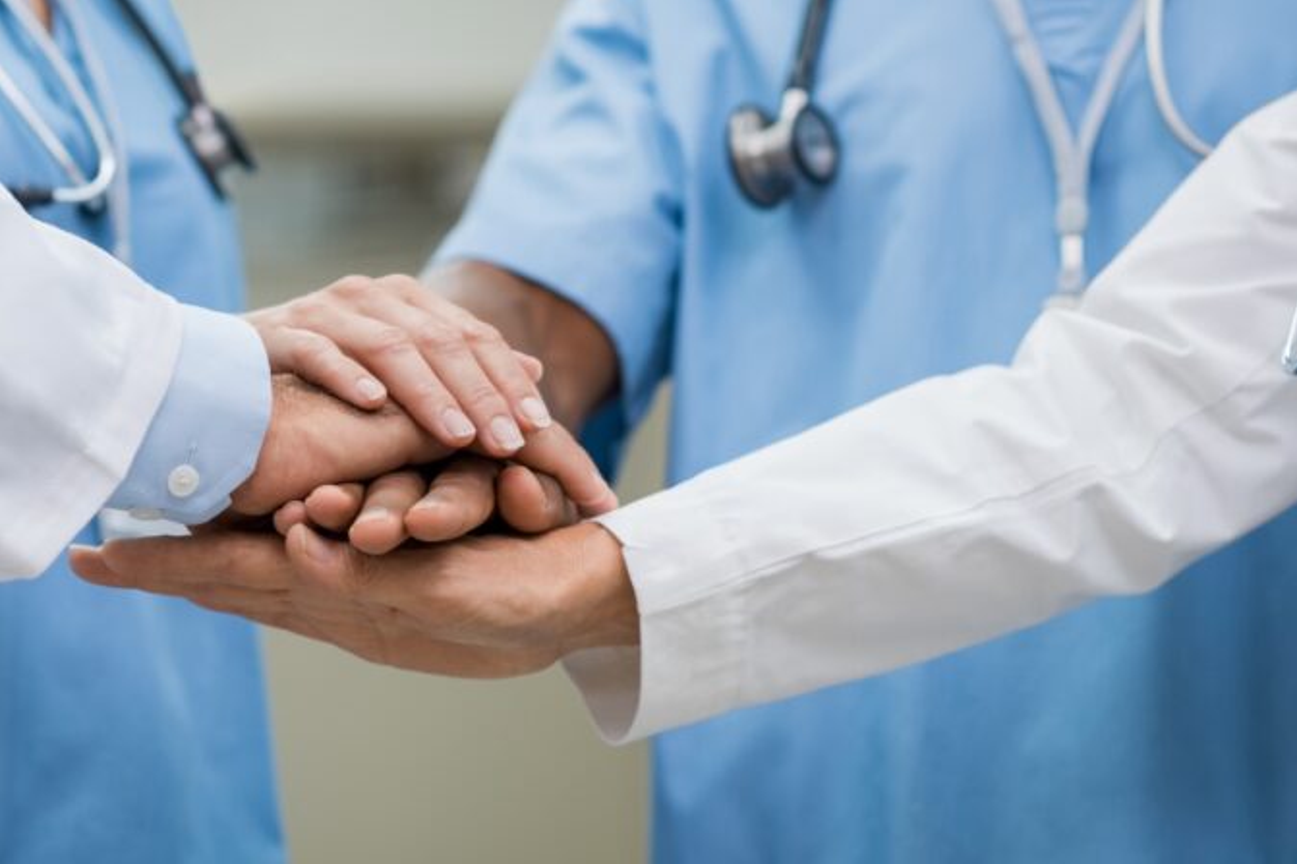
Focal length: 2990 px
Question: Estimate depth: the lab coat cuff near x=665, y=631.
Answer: 1051 mm

